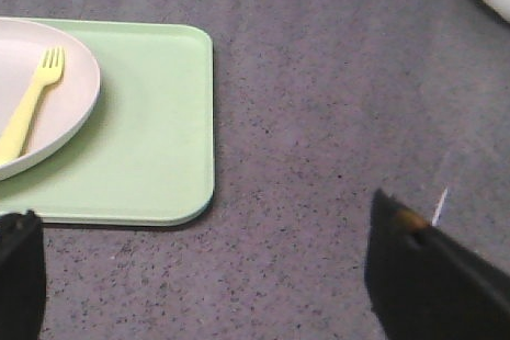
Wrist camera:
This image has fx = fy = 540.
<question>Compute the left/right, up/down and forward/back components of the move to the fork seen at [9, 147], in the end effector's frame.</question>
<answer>0.145 m left / 0.110 m down / 0.277 m forward</answer>
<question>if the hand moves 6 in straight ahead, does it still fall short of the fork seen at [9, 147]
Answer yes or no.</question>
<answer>Yes</answer>
